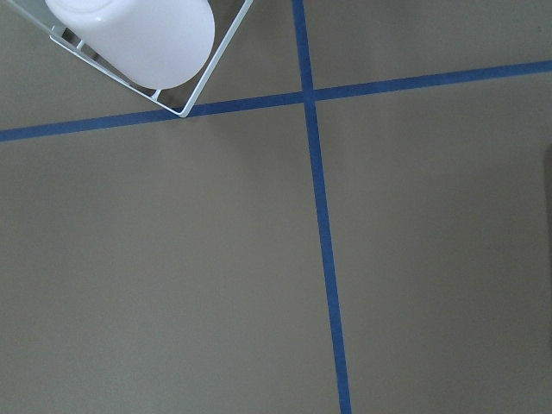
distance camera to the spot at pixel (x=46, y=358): 14.4 in
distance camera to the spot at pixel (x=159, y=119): 14.0 in
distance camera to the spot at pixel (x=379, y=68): 13.7 in
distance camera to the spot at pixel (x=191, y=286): 14.2 in
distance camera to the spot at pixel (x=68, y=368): 14.4 in
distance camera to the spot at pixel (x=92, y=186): 14.1 in
